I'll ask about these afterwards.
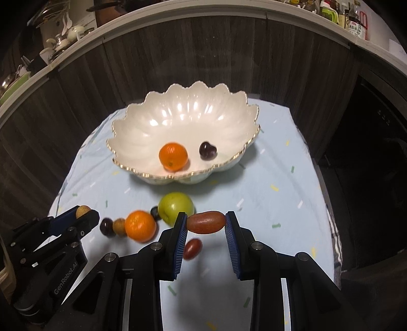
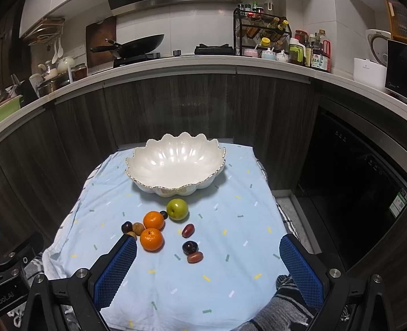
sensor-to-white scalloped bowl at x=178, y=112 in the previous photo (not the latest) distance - 35.8cm
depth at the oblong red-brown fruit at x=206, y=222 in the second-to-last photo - 11.3cm
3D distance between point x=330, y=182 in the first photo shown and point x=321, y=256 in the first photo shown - 65.2cm
